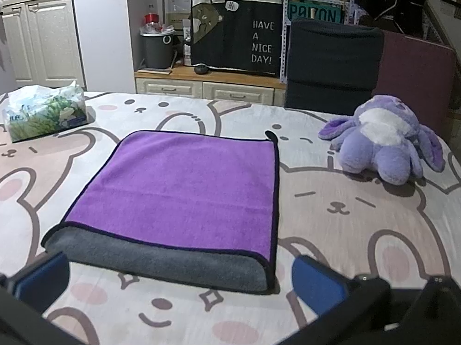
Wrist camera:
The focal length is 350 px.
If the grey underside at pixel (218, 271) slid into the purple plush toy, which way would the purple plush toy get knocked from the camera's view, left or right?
right
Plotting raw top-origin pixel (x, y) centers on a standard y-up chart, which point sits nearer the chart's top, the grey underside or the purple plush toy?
the grey underside
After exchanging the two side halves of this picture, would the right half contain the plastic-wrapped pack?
yes
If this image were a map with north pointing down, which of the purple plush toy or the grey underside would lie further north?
the grey underside
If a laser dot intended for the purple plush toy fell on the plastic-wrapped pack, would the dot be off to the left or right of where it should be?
left
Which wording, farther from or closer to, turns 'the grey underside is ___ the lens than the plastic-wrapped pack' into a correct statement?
closer to
